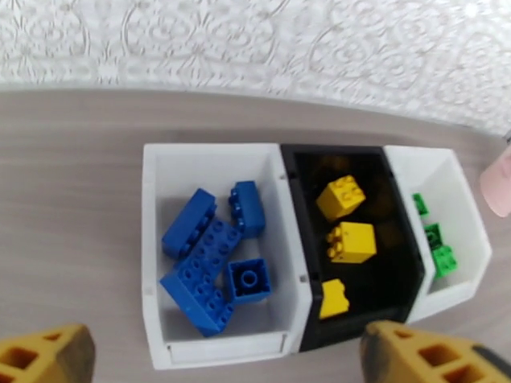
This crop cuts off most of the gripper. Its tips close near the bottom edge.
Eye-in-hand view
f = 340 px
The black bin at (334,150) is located 0.256m from the end effector's fingertips.
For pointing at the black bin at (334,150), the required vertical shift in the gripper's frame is down.
